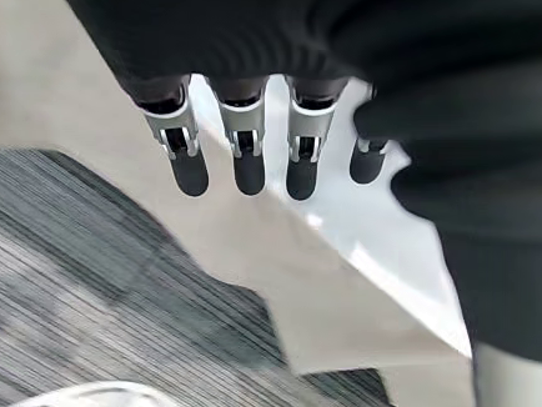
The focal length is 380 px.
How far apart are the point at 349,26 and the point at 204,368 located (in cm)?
58.1

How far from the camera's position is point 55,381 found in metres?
0.504

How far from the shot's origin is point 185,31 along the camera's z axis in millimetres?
76

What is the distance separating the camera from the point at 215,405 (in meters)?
0.556

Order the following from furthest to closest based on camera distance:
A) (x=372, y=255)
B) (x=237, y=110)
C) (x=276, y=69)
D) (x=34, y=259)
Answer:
(x=34, y=259)
(x=372, y=255)
(x=237, y=110)
(x=276, y=69)

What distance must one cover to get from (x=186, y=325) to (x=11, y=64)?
0.423m

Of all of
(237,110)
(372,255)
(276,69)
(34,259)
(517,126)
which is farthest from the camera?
(34,259)

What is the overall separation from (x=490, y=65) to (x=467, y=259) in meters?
0.028

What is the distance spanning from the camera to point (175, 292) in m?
0.554

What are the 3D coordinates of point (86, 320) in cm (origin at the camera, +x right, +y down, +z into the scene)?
(-26.9, 17.0, 52.2)

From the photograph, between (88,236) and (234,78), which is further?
(88,236)

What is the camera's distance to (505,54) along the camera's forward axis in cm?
4.9

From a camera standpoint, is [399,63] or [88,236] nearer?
[399,63]

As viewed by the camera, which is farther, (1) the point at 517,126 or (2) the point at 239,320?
(2) the point at 239,320

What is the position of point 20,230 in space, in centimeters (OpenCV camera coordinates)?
(-35.9, 3.8, 52.0)

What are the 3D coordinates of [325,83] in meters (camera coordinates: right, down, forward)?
(0.015, -0.032, 0.108)

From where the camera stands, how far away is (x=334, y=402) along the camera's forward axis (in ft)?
1.979

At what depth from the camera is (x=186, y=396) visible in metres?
0.548

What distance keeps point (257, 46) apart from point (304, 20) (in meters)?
0.014

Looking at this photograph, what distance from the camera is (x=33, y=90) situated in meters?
0.237

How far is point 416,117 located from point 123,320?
565 mm

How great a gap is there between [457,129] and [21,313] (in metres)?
0.615

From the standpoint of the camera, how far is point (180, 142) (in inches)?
5.64
